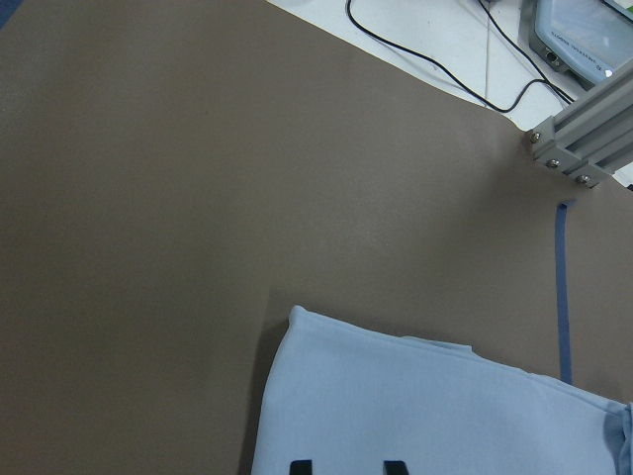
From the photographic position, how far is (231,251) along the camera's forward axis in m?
0.25

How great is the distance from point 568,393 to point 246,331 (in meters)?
0.22

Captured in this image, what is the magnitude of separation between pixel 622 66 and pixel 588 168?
0.269ft

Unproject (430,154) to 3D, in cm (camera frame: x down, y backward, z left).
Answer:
(-6.3, -33.8, -8.4)

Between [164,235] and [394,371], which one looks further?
[394,371]

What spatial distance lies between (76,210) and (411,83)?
258 millimetres

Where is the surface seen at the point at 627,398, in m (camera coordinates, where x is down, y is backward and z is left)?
(0.112, -0.323, -0.219)

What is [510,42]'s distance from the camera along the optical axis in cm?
63.9

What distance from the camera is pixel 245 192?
0.875 ft

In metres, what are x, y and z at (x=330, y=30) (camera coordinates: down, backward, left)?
(-0.231, -0.506, -0.015)

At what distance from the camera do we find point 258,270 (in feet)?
0.82

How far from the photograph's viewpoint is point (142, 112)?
260 mm

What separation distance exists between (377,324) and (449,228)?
0.310 feet

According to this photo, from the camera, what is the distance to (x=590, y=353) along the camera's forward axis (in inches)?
12.79

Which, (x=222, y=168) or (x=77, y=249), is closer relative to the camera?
(x=77, y=249)

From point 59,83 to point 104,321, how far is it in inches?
5.24

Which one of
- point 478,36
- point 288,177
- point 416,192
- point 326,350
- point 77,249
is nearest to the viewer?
point 77,249

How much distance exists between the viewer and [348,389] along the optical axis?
244mm

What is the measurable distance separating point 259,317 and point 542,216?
0.806ft

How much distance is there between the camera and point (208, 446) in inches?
8.23

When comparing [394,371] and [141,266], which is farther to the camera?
[394,371]

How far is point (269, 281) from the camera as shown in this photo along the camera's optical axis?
25.1cm

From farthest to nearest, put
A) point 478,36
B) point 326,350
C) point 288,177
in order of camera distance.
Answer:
point 478,36 → point 288,177 → point 326,350
